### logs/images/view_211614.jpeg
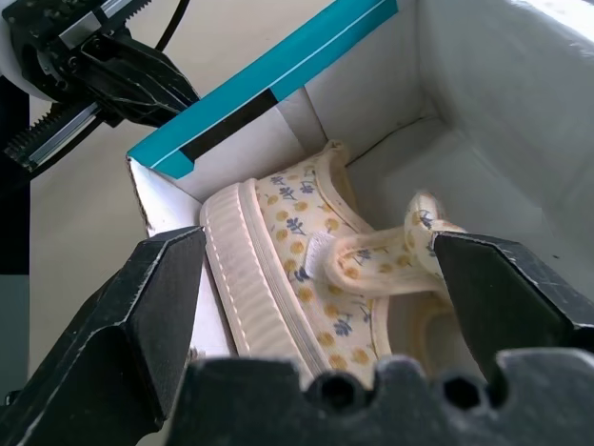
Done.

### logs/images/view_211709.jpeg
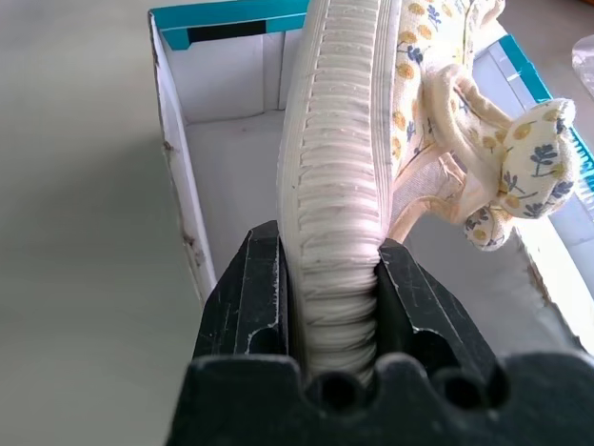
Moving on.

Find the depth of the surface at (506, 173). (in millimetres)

About 117 mm

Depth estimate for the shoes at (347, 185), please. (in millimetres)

About 75 mm

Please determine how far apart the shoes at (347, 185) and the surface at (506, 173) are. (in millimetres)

About 70 mm

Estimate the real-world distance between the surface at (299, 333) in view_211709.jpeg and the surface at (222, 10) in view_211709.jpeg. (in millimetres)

About 181 mm

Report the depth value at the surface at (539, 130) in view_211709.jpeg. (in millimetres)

About 110 mm

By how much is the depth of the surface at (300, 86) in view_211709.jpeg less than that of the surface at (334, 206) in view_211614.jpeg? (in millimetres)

88 mm

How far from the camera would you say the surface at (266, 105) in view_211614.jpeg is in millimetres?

About 158 mm

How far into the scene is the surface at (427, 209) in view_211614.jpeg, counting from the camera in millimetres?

About 141 mm

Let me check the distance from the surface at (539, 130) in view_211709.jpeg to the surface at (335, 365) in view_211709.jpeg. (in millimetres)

About 92 mm

